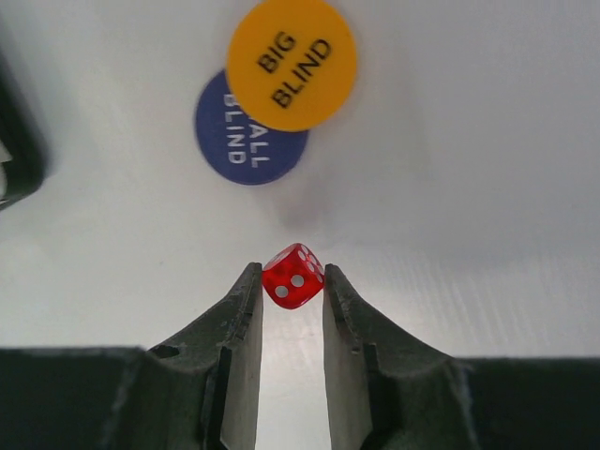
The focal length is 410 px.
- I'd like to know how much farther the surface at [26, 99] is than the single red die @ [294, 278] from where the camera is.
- 4.2 cm.
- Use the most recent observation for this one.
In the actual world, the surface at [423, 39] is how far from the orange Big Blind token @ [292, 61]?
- 4.7 cm.
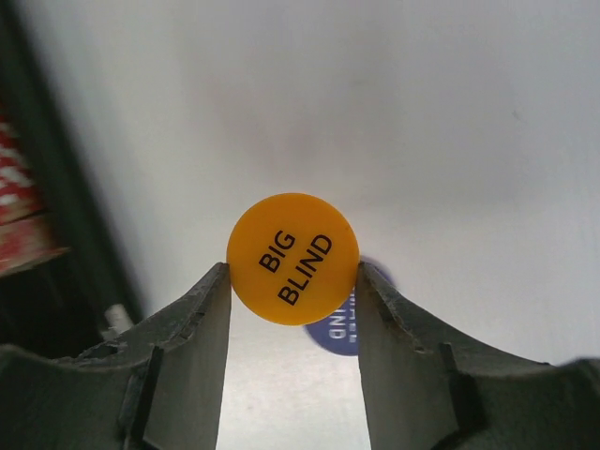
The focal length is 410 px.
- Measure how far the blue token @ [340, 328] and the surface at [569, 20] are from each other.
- 16.5 cm.
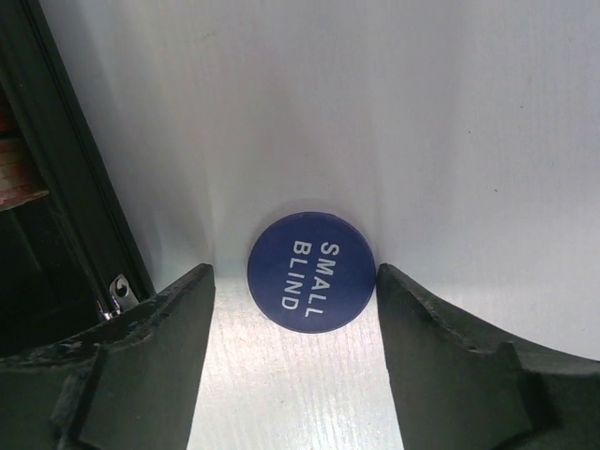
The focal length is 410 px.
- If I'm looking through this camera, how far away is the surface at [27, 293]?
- 14.3 cm.
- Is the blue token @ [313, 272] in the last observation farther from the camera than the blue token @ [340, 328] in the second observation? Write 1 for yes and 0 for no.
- 0
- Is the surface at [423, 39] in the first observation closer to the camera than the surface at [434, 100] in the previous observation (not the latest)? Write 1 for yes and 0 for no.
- 1
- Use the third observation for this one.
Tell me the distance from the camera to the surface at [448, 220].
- 14.4 cm.
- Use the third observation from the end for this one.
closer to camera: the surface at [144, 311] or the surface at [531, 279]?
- The surface at [531, 279].
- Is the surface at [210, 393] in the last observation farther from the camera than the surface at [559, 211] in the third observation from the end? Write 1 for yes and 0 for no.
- 1
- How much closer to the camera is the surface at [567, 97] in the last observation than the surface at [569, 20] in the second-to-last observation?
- 3.4 cm.
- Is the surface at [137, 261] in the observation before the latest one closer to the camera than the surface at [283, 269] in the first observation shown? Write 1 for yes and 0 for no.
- 0
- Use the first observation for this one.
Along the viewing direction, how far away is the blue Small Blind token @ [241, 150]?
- 16.4 cm.
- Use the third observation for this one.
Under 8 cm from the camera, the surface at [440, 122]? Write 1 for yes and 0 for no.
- 0
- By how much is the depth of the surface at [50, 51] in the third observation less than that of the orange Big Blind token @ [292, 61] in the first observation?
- 2.6 cm.
